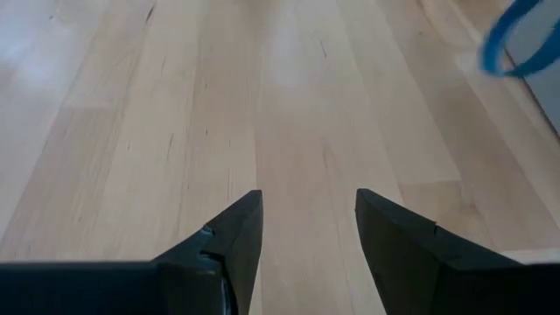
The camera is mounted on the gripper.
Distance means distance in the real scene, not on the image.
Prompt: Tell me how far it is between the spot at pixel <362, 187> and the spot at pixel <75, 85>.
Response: Straight-line distance, the spot at pixel <362, 187> to the spot at pixel <75, 85>: 0.229 meters.

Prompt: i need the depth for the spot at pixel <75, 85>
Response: The spot at pixel <75, 85> has a depth from the camera of 0.220 meters.

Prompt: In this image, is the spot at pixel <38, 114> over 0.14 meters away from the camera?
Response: yes

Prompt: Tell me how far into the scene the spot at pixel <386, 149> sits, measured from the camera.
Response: The range from the camera to the spot at pixel <386, 149> is 0.204 meters.

